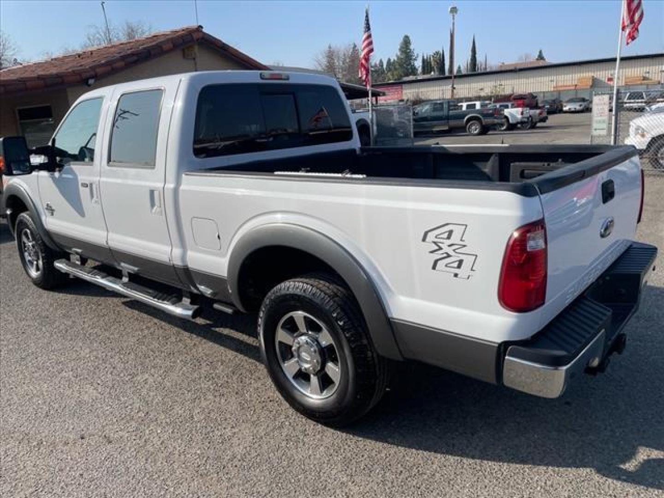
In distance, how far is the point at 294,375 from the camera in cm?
334

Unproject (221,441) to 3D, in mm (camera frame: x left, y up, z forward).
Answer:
(632, -1100, 3143)

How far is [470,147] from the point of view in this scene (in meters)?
4.39

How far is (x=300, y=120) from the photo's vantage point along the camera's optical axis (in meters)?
4.56

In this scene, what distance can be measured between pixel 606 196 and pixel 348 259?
1.43 meters

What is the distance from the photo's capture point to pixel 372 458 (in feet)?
9.60

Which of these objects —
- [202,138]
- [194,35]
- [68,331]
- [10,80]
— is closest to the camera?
[202,138]

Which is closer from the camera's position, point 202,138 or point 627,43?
point 202,138

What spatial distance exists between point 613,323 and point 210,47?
14.9 metres

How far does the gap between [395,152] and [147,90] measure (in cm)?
205

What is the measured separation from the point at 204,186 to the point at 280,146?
1068mm

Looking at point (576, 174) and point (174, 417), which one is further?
point (174, 417)

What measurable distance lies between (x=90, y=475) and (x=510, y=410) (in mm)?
2394

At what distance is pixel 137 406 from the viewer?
3.56 meters

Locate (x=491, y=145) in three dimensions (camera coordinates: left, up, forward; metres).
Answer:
(-1.25, 0.81, 4.32)

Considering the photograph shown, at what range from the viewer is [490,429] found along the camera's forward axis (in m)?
3.13

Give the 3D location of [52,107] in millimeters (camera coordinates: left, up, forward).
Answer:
(6699, 3397, 13211)

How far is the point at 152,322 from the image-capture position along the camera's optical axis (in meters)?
4.98

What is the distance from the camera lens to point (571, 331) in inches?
99.3

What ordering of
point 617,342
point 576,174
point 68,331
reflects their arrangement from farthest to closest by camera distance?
point 68,331 > point 617,342 > point 576,174

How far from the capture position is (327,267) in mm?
3152

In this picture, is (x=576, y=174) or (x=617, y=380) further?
(x=617, y=380)

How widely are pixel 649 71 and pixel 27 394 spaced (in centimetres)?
7035
